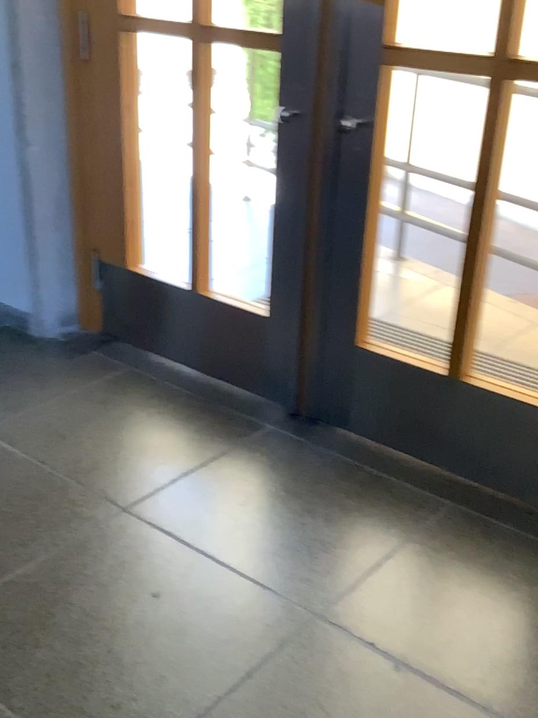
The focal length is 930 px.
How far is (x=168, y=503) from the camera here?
8.82 feet

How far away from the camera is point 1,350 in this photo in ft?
11.9

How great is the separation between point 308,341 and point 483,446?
26.4 inches

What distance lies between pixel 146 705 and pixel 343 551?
0.74m

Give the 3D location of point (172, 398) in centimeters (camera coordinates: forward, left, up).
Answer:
(330, 34, -14)

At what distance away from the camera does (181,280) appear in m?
3.40

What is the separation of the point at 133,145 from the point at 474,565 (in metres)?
1.87

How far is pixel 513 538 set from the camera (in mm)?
2611

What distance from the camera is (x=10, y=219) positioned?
360cm

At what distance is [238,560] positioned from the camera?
2466 millimetres

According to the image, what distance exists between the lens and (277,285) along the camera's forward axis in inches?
122

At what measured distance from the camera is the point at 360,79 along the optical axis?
105 inches

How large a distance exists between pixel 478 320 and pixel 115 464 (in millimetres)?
1768

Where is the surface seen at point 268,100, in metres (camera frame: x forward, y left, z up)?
(2.89, 0.00, 0.79)

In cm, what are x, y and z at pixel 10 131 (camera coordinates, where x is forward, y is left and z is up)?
(342, 95, 83)

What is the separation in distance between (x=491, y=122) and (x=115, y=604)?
1.56m

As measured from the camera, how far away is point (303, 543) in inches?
101

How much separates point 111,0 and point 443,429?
72.0 inches
